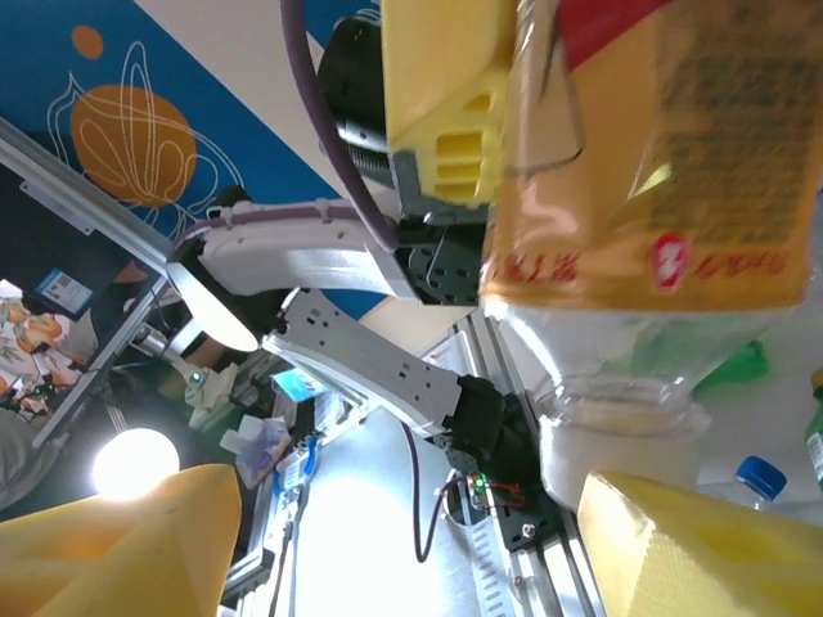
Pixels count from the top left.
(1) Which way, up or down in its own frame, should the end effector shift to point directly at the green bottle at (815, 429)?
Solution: Down
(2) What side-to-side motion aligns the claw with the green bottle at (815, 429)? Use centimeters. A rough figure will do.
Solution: Right 30 cm
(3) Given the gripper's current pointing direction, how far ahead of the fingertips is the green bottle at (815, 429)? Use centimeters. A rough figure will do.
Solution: 22 cm
